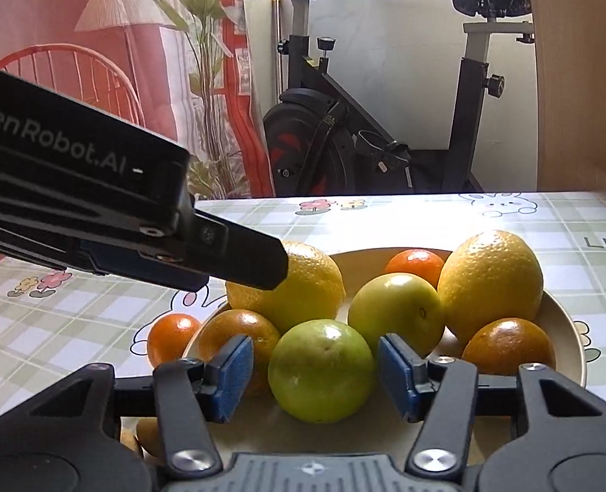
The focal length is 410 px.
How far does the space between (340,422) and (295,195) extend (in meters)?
1.190

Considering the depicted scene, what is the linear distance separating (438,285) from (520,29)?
0.774 meters

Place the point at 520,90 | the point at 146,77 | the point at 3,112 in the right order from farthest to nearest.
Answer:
the point at 520,90, the point at 146,77, the point at 3,112

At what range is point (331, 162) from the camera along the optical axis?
47.27 inches

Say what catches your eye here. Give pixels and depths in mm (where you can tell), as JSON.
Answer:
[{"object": "yellowish fruit", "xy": [148, 434]}, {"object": "cream bowl", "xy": [568, 324], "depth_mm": 163}]

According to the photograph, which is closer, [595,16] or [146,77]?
[595,16]

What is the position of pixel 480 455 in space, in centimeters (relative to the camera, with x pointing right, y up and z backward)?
(6.5, -7.8, -12.9)

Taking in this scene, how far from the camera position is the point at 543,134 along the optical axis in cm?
48.4

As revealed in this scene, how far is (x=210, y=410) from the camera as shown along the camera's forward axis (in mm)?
88

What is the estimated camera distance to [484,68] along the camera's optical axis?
0.786m

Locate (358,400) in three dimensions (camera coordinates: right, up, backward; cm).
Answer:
(2.2, -6.1, -15.5)

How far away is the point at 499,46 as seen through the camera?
997 mm

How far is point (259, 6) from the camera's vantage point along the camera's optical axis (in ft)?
4.490

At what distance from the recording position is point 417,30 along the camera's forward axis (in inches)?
44.90

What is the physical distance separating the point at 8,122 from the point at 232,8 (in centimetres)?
116.1

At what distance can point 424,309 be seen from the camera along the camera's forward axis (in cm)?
17.5

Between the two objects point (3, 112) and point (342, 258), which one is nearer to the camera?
point (3, 112)

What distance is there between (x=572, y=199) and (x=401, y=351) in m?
0.365
